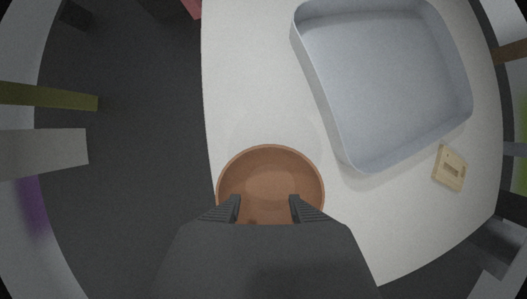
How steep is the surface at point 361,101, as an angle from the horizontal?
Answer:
0°
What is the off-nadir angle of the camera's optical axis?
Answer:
5°
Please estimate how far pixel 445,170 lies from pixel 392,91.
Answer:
16.6 centimetres
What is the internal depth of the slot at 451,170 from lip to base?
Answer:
0.9 centimetres
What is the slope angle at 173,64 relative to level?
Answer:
0°
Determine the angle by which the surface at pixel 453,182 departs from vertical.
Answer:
90°
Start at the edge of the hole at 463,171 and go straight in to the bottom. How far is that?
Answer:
0.7 centimetres
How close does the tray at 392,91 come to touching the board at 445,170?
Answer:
2.6 centimetres
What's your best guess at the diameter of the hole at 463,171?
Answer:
2.2 centimetres
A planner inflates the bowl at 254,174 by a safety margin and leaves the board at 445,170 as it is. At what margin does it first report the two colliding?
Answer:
21.0 centimetres
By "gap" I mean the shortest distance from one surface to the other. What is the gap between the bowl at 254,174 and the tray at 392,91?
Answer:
3.3 centimetres
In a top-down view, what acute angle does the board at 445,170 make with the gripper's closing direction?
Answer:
19°
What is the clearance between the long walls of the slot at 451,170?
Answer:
1.1 centimetres
